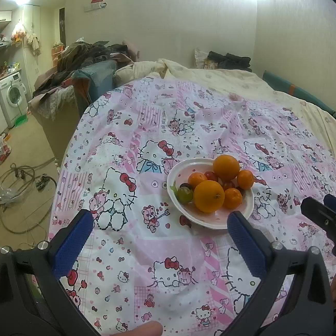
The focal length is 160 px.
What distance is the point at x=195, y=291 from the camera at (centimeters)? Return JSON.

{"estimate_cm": 19.0}

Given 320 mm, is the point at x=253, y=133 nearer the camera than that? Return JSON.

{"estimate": false}

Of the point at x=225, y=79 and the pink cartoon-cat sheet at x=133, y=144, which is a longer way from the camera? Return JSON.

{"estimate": "point at x=225, y=79"}

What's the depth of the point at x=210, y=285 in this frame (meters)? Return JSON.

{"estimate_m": 0.200}

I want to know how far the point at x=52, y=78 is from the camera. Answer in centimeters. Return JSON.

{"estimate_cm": 59.8}

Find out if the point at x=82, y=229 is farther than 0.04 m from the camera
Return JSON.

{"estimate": true}

